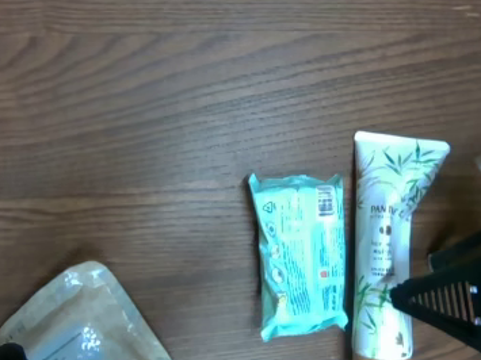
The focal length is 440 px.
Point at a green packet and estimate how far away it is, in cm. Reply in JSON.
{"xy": [297, 200], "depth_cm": 34.7}
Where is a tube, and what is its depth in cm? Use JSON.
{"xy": [400, 160], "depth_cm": 36.0}
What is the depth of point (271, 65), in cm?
36.6
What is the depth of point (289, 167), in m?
0.371
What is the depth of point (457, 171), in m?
0.405
